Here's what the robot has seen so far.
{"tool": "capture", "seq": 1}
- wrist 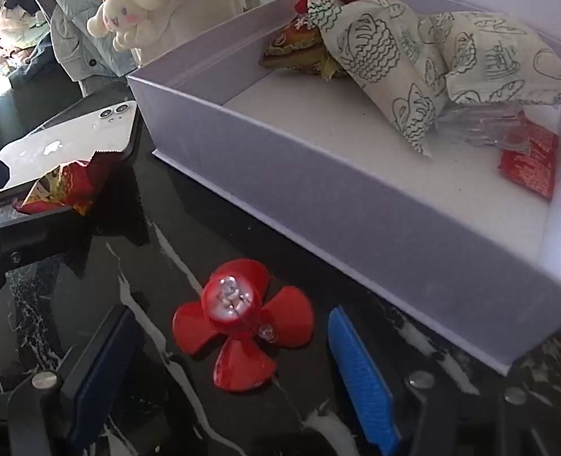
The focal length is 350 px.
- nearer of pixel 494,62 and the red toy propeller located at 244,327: The red toy propeller located at 244,327
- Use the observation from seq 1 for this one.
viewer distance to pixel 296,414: 115 mm
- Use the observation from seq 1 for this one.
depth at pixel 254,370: 120 mm
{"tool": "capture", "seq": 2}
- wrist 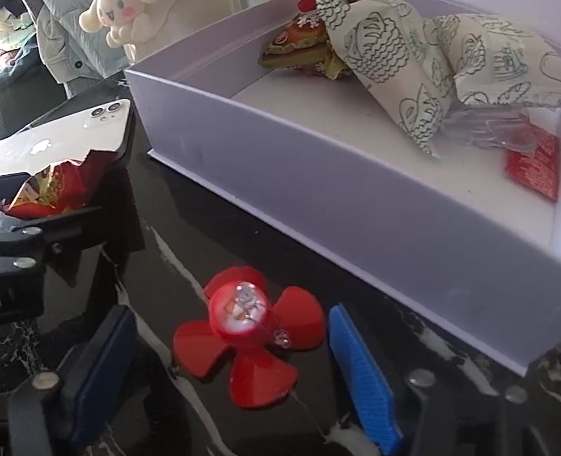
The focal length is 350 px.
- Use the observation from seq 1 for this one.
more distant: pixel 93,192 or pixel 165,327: Pixel 93,192
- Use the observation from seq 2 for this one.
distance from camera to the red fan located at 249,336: 104 mm
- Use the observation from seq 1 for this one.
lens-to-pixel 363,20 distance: 162 mm
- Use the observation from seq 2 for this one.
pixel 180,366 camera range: 122 mm
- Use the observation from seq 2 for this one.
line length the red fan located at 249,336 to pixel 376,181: 61 mm
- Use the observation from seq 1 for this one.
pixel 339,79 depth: 236 mm
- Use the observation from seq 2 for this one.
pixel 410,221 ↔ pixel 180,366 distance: 97 mm
